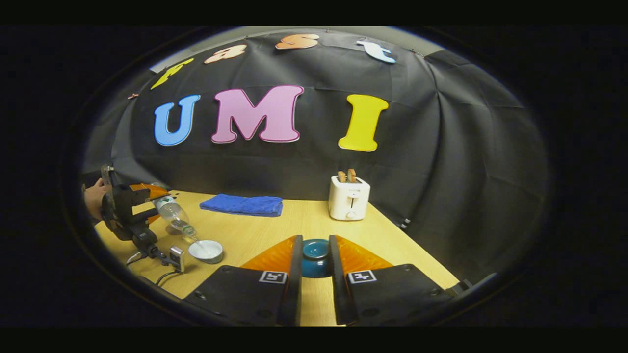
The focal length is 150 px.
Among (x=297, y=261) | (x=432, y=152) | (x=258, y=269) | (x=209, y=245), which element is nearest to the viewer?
(x=258, y=269)

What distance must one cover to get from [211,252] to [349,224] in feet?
1.362

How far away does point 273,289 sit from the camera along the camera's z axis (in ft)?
0.172

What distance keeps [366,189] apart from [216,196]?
0.623m

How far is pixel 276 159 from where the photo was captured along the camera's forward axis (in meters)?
0.559

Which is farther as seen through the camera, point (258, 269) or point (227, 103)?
point (227, 103)

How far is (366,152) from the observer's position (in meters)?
0.554

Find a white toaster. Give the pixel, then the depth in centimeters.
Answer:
(349, 197), 45.4 centimeters

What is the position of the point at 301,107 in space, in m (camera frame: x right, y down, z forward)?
(-0.047, -0.335, 0.460)

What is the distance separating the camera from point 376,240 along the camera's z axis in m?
0.363

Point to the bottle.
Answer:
(175, 219)

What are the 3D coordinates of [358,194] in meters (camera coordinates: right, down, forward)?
(0.137, 0.023, 0.444)

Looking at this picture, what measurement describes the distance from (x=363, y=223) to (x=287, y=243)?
0.401m

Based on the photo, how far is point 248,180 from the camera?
23.42 inches

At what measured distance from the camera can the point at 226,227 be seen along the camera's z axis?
15.16 inches

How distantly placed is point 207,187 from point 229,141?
0.992 ft

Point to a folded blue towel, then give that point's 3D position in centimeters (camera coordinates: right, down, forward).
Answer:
[243,204], at (-28.1, 7.3, 53.4)

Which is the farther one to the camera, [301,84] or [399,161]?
[399,161]

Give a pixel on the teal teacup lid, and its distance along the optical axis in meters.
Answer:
[315,255], 0.116 meters

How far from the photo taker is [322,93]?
0.435m

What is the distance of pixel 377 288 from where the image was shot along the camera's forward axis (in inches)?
1.95
